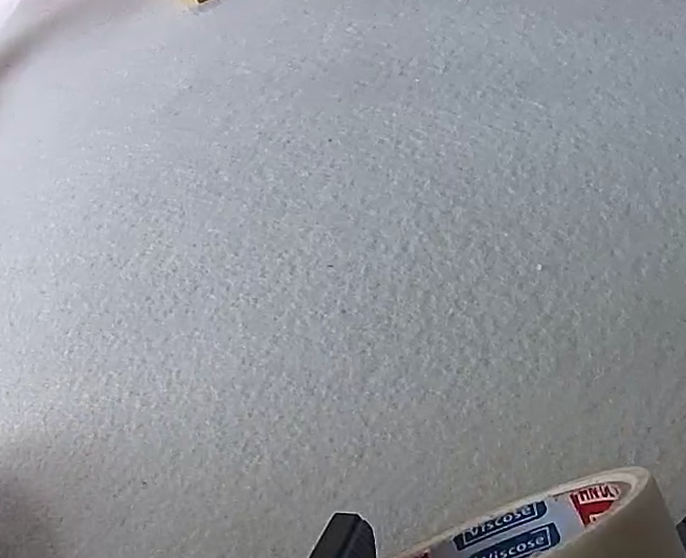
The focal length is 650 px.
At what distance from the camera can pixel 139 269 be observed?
0.200 m

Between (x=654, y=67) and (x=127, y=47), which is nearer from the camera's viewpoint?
(x=654, y=67)

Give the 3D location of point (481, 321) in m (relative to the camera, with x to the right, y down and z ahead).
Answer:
(0.034, 0.010, 0.154)

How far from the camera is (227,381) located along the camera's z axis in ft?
0.545

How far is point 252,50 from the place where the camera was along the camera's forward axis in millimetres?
259

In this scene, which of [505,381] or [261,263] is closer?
[505,381]

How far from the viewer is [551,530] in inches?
3.86

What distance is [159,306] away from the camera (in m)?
0.188

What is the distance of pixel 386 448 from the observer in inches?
5.61

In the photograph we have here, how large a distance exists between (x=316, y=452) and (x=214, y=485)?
0.028 m

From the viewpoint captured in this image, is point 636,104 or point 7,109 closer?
point 636,104

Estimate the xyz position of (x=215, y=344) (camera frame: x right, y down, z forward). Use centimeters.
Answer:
(-3.5, 1.7, 17.4)

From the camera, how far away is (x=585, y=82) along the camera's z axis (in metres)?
0.196

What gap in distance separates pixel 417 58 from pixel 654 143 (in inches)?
3.63

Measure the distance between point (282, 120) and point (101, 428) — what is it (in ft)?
0.385

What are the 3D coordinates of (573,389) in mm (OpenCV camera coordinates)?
(52, 25, 137)

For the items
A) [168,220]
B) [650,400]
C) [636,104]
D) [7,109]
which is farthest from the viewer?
[7,109]

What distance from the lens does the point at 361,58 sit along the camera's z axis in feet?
0.766

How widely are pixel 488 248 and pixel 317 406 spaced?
0.060 m

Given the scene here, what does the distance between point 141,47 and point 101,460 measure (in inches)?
8.17

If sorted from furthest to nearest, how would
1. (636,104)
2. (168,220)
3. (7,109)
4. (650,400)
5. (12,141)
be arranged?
1. (7,109)
2. (12,141)
3. (168,220)
4. (636,104)
5. (650,400)

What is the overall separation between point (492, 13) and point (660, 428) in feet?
0.571

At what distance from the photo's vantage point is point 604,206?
16.4 centimetres
